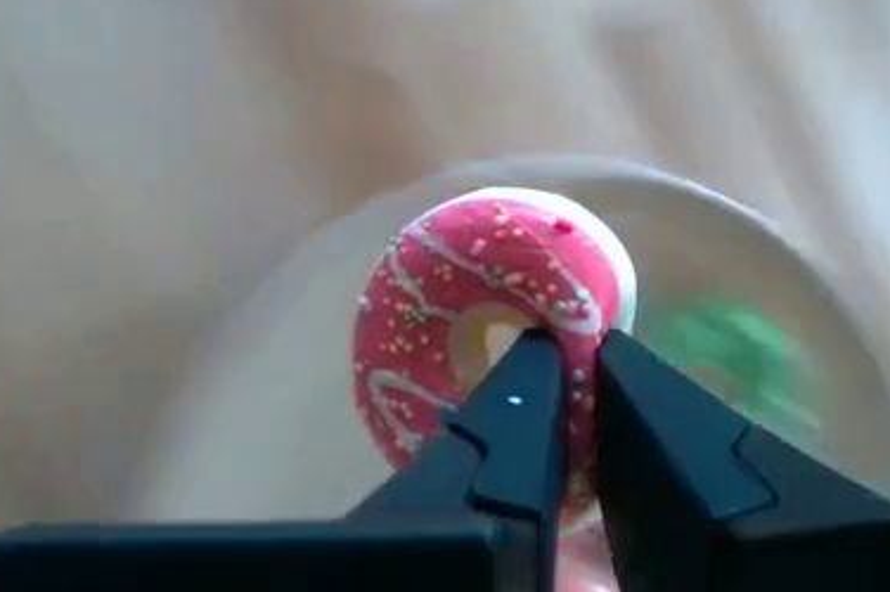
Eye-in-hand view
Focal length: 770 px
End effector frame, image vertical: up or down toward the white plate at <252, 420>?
Down.
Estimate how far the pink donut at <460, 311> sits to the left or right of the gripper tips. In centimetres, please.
Left 1.8 cm.
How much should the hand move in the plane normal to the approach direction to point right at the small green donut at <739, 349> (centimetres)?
Right 4.9 cm, down 4.5 cm.
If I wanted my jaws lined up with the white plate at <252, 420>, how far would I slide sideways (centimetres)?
Left 7.2 cm.
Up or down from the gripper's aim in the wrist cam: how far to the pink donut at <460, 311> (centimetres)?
Up 0.8 cm.
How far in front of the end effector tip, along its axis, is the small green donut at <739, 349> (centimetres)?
8.1 cm.
